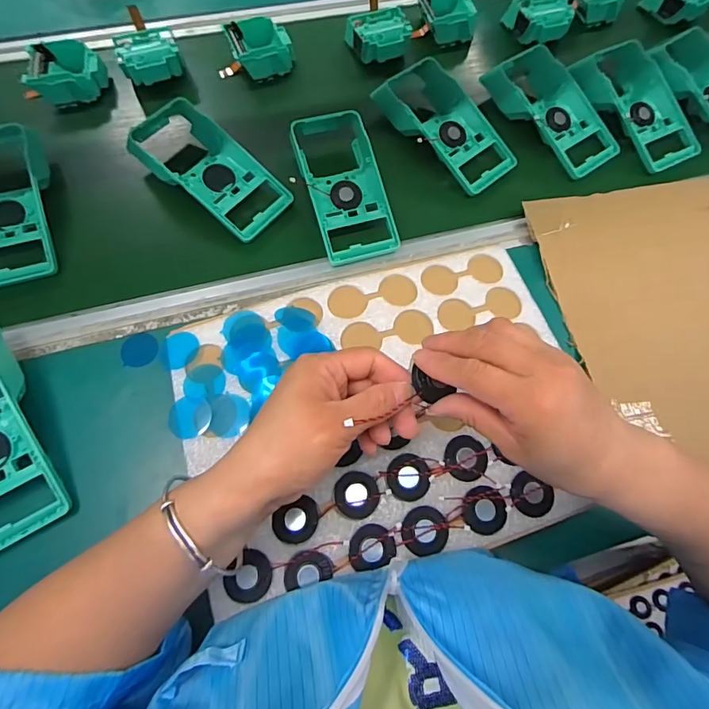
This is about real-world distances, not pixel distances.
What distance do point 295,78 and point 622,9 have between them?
532mm

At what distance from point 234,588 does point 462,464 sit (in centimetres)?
18.8

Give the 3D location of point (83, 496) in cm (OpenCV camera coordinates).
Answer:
(-23.3, 12.2, 40.6)

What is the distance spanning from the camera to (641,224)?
0.490 meters

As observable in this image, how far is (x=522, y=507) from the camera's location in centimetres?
34.3

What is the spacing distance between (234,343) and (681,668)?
351mm

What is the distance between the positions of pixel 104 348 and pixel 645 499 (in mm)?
466

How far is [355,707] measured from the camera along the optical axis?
201 millimetres

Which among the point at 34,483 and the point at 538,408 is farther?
the point at 34,483

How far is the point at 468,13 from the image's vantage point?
59.4 cm

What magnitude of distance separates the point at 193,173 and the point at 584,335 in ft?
1.550

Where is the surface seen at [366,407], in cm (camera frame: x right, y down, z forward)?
(0.7, 2.9, 25.5)

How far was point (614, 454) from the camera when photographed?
239 mm

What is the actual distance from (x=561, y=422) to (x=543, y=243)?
0.316 metres

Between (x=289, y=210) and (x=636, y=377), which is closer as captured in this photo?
(x=636, y=377)

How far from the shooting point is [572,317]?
0.457m

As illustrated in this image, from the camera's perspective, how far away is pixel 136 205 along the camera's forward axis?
531 millimetres

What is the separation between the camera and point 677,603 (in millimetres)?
324

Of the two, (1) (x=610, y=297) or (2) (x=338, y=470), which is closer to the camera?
(2) (x=338, y=470)

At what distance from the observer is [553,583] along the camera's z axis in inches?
10.86

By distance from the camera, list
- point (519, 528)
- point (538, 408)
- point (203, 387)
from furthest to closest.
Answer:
point (203, 387) > point (519, 528) > point (538, 408)

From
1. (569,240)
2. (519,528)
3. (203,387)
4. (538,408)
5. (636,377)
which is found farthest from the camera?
(569,240)

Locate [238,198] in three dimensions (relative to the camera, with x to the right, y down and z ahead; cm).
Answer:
(-12.9, -17.6, 50.2)
